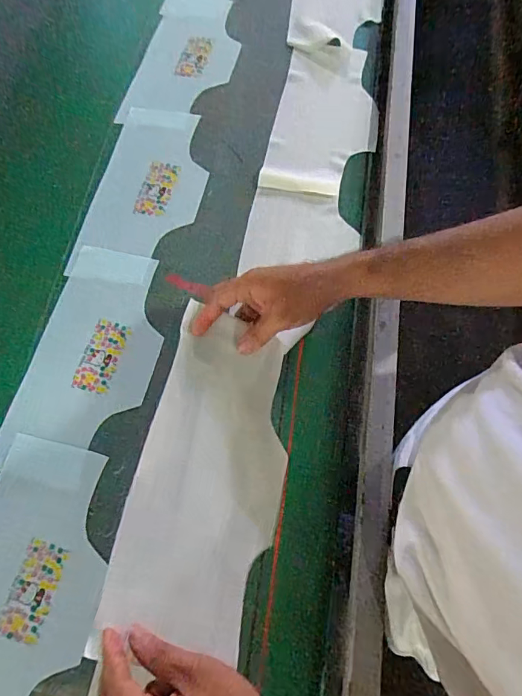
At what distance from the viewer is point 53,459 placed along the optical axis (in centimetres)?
55.9

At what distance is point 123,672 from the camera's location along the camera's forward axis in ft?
1.086

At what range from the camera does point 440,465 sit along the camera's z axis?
14.32 inches

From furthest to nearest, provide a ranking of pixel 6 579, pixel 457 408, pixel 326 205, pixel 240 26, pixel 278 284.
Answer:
1. pixel 240 26
2. pixel 326 205
3. pixel 6 579
4. pixel 278 284
5. pixel 457 408

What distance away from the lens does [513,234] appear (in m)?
0.387

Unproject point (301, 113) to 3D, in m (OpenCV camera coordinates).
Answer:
(0.064, -0.375, 0.724)

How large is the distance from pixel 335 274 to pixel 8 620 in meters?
0.513

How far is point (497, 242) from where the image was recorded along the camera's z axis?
1.290 ft

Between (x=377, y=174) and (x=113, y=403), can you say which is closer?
(x=113, y=403)

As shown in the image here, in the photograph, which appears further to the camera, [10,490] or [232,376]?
[10,490]

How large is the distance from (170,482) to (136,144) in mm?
578

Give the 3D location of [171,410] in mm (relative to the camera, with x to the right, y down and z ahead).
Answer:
(-89, 62, 449)

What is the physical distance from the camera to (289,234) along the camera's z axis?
2.167 ft

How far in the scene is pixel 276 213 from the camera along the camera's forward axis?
0.670 m

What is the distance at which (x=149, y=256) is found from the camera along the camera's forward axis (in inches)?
26.04

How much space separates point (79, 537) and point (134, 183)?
0.521 meters

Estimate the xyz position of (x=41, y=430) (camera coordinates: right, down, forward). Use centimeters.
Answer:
(-27.8, 10.5, 57.4)

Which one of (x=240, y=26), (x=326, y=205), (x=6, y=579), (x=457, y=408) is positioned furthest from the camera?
(x=240, y=26)

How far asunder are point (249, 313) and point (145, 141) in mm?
429

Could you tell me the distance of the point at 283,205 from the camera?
67.4 centimetres

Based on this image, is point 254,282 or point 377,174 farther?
point 377,174

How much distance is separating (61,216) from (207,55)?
1.387ft

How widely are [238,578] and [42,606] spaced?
0.247 m
